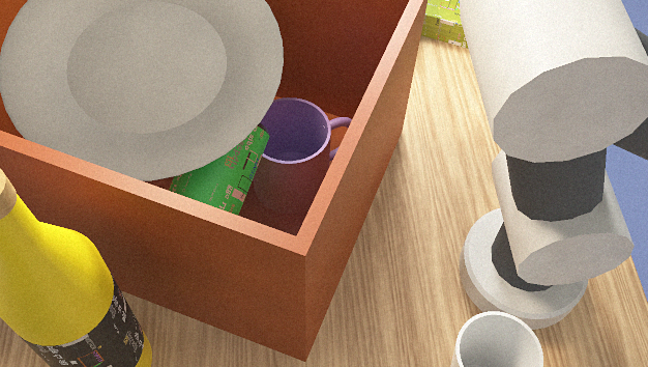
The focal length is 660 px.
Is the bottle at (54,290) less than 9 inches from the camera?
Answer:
No
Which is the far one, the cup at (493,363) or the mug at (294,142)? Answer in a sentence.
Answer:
Of the cup at (493,363) and the mug at (294,142), the more distant from the viewpoint is the mug.
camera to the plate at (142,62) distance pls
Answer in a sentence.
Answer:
The plate at (142,62) lies at roughly 23.9 inches from the camera.
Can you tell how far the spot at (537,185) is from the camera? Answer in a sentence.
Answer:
The camera's distance to the spot at (537,185) comes out to 19.0 inches.
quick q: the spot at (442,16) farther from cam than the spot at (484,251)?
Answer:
Yes
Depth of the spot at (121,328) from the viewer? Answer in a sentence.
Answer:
Looking through the camera, the spot at (121,328) is about 20.9 inches away.
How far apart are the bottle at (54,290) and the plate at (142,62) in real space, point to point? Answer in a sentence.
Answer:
The direct distance between the bottle at (54,290) and the plate at (142,62) works out to 9.6 inches.
